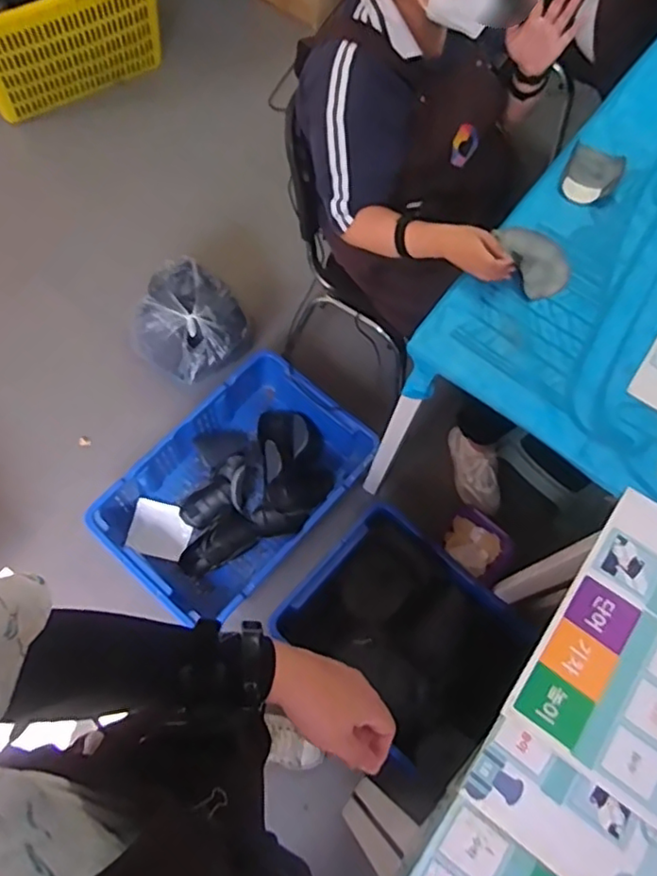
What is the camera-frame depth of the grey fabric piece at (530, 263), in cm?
106.5
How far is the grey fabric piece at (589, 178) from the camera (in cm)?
115.0
